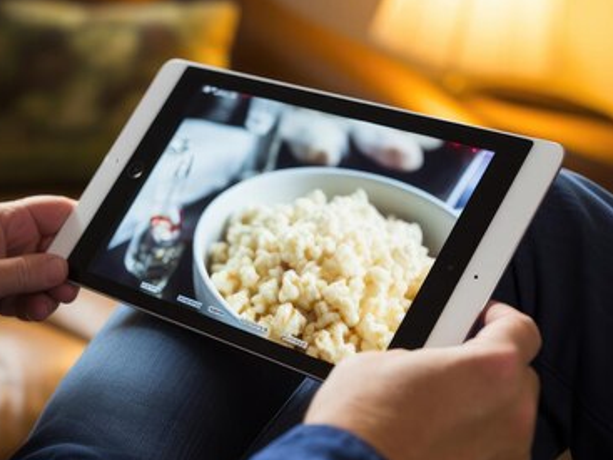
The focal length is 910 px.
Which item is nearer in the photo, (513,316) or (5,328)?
(513,316)

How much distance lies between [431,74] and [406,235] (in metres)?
1.47

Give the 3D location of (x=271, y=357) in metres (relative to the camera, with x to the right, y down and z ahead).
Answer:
(-0.03, 0.10, 0.71)

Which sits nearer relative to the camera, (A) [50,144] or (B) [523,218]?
(B) [523,218]

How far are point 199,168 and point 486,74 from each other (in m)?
1.08

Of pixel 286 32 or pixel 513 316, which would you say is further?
pixel 286 32

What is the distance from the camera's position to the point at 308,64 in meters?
1.78

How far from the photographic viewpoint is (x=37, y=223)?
85cm

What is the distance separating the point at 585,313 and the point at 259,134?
0.33m

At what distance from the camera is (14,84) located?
5.08 feet

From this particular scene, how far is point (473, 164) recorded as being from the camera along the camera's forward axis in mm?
742

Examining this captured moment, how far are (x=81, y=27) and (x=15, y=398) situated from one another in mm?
725

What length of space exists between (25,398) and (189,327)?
48 cm

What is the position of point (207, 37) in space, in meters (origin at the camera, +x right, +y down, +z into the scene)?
(-0.18, -0.35, 1.68)

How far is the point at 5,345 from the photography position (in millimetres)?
1195

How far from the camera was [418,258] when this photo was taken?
2.36ft

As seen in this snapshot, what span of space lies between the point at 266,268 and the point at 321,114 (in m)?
0.16

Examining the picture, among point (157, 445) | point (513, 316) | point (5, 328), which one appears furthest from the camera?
point (5, 328)

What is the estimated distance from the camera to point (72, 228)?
84 cm

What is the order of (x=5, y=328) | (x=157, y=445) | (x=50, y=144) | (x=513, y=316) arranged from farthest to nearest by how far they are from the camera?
(x=50, y=144), (x=5, y=328), (x=157, y=445), (x=513, y=316)

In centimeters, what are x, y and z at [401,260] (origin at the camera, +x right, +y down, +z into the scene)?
(7, 2, 72)

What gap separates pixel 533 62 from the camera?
174 cm

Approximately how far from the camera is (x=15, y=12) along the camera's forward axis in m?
1.56
